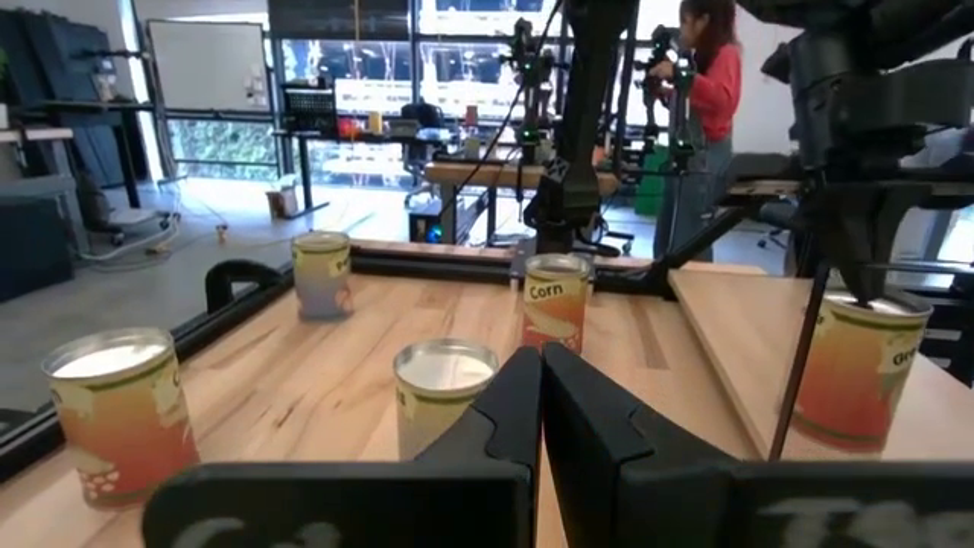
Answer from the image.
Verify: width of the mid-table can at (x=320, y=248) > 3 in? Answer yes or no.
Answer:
No.
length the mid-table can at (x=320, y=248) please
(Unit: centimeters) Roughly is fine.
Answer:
Best guess, 10 cm.
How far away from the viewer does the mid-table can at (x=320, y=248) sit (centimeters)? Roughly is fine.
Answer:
Approximately 56 cm.
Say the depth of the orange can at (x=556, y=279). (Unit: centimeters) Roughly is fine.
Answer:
Close to 49 cm.
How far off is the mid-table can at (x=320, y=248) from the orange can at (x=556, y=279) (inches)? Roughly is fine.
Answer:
That's roughly 11 in.
